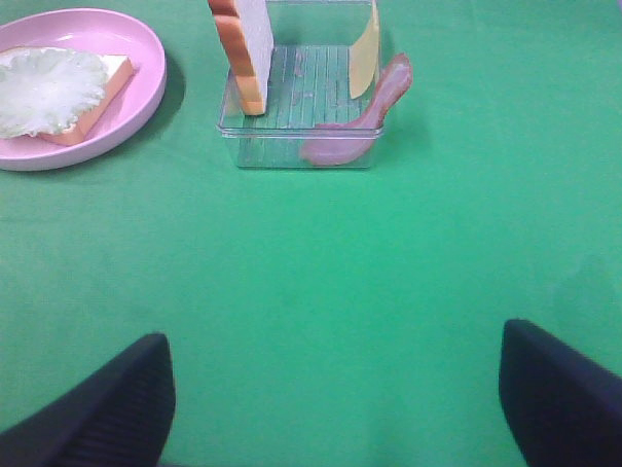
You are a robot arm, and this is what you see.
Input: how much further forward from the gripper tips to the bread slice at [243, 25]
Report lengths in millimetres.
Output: 331 millimetres
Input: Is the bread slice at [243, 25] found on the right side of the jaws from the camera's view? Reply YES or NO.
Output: NO
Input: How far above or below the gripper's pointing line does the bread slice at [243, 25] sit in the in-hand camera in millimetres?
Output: 77 millimetres up
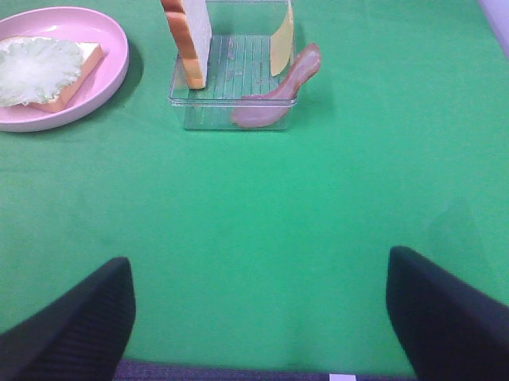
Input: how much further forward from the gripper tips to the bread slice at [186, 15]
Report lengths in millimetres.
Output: 325 millimetres
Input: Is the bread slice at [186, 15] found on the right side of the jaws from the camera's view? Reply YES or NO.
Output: NO
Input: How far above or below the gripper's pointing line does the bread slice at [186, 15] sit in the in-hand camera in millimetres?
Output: 80 millimetres up
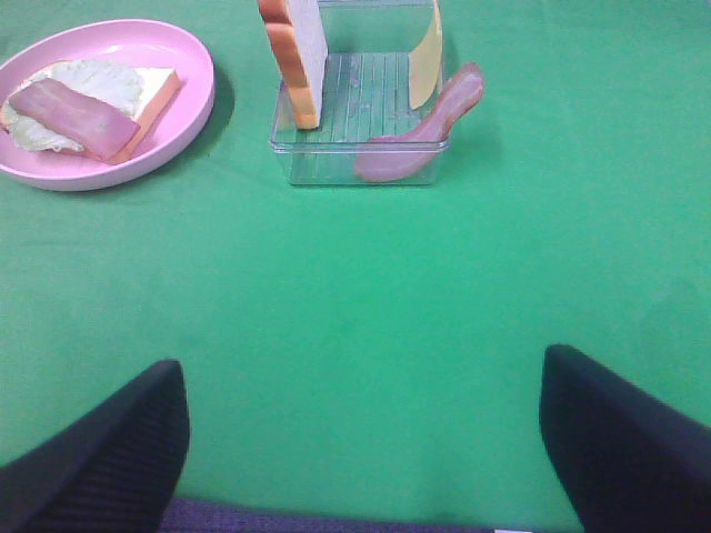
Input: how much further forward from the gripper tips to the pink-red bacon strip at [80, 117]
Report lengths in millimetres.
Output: 357 millimetres
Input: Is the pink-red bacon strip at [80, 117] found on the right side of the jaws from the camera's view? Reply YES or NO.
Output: NO
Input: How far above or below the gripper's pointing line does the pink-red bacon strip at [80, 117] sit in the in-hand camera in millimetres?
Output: 10 millimetres up
